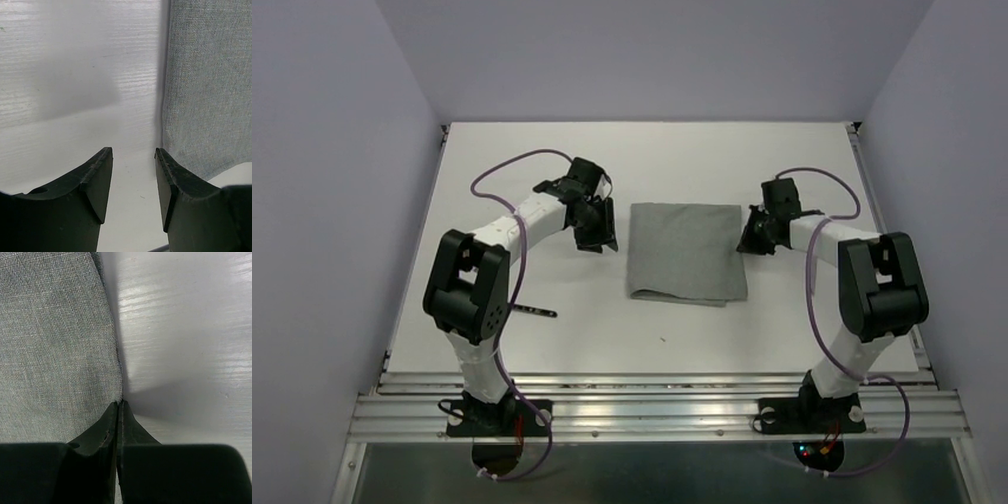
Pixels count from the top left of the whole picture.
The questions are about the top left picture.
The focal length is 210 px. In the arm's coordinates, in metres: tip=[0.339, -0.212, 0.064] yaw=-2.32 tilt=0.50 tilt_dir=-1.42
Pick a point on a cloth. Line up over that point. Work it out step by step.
Cloth: pixel (234, 79)
Where the gripper would land: (117, 120)
Gap right in the picture ~ 0.121 m
Gap up in the picture ~ 0.031 m
Picture right, in the arm's axes = (cos(yaw), sin(yaw)) = (cos(-2.32), sin(-2.32)) = (-0.681, -0.732)
Picture up, in the arm's axes = (-sin(yaw), cos(yaw)) = (0.732, -0.681)
Move = gap right * picture right + gap up * picture up = 0.121 * (-0.681, -0.732) + 0.031 * (0.732, -0.681) = (-0.060, -0.110) m
New position = tip + move = (0.339, -0.212) + (-0.060, -0.110) = (0.279, -0.322) m
Distance to move = sqrt((-0.060)**2 + (-0.110)**2) = 0.125 m
Already lined up (within 0.02 m)? 0.125 >= 0.02, so no
